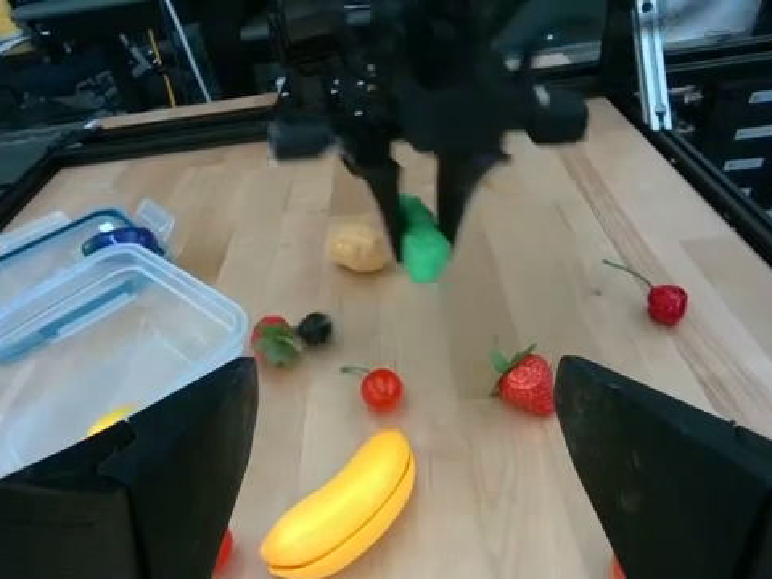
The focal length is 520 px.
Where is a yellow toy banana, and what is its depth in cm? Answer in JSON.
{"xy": [335, 523], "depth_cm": 24.0}
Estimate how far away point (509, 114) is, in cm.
25.0
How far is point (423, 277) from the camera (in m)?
0.325
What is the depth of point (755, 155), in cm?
65.0
